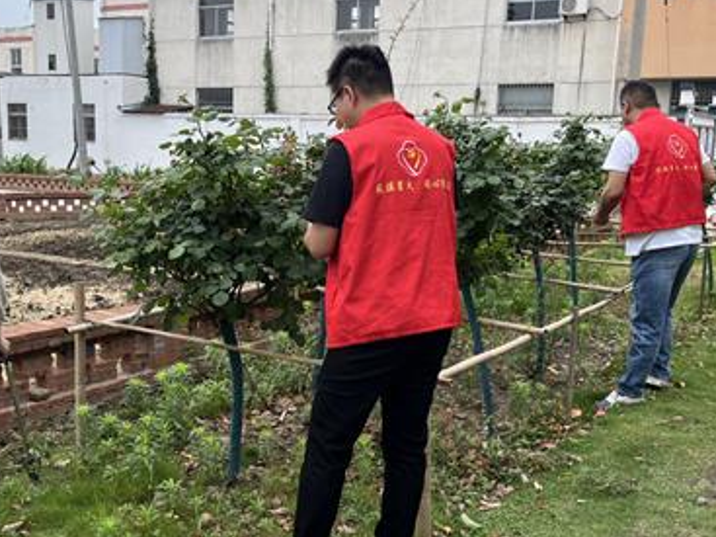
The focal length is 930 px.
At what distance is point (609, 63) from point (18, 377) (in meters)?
22.4

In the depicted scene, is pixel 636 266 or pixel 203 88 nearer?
pixel 636 266

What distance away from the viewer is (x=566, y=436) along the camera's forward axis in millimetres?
5205

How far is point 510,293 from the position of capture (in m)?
8.20

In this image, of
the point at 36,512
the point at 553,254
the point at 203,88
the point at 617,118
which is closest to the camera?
the point at 36,512

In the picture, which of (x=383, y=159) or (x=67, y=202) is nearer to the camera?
(x=383, y=159)

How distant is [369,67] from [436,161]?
15.0 inches

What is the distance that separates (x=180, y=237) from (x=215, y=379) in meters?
2.09

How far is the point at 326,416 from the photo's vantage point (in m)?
3.07

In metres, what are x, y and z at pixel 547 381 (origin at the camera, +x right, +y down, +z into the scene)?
(1.26, 0.76, 6.22)

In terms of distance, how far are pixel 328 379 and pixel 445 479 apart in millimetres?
1602

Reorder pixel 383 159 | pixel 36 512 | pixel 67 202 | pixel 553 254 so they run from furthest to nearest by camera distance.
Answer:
pixel 67 202, pixel 553 254, pixel 36 512, pixel 383 159

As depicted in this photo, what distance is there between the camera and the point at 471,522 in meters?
3.98

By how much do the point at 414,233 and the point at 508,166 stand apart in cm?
250

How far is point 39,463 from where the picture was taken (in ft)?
14.8

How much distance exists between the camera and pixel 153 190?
398cm

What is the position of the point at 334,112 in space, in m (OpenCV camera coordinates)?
(-0.08, -0.53, 3.20)

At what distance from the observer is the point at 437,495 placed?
4247 millimetres

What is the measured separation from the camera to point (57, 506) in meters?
3.99

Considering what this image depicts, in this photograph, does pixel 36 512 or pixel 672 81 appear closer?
pixel 36 512

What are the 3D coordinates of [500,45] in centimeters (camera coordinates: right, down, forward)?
(393, -615, 2643)

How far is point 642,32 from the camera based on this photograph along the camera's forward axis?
2459 centimetres

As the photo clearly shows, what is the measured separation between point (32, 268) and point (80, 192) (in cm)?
750
